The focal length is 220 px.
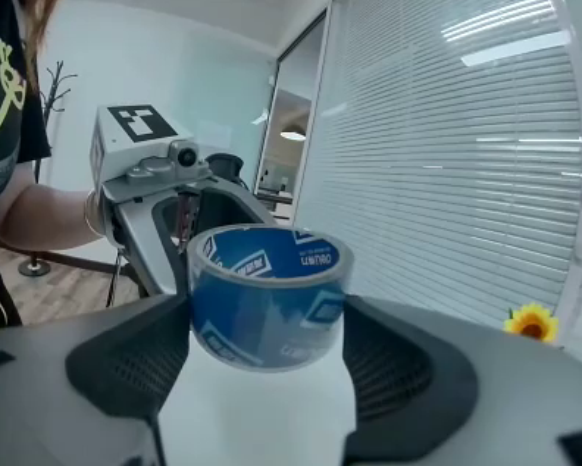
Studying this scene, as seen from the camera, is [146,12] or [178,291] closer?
[178,291]

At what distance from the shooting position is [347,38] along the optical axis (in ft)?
2.834

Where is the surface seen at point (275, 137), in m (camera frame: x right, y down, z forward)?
(-0.131, -0.866, 1.880)

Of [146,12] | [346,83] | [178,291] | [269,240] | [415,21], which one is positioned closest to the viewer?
[178,291]

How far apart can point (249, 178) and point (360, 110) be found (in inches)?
50.80

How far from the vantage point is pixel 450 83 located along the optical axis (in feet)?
1.575

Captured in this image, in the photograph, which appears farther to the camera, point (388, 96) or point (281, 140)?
point (281, 140)

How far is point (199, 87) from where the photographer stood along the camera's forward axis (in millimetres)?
1518

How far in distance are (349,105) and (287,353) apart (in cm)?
102.3

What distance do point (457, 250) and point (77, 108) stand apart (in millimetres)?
2478

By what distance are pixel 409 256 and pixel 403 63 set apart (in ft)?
2.175

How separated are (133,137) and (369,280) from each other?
0.756m

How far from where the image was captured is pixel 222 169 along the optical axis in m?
1.043

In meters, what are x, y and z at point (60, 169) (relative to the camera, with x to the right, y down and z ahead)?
(-1.884, -0.432, 1.209)

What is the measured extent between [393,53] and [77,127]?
2228 millimetres

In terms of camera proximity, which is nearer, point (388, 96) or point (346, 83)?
point (388, 96)

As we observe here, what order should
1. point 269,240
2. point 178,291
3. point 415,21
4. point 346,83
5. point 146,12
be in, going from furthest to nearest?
point 146,12 → point 346,83 → point 415,21 → point 269,240 → point 178,291

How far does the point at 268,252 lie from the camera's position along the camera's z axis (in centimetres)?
14.4

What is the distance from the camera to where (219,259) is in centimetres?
12.9

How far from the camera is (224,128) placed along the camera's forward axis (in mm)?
1695

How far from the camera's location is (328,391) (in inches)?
12.08

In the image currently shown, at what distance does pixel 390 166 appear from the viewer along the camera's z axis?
693mm

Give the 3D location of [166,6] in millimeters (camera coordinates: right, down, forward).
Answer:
(-1116, -2043, 1175)
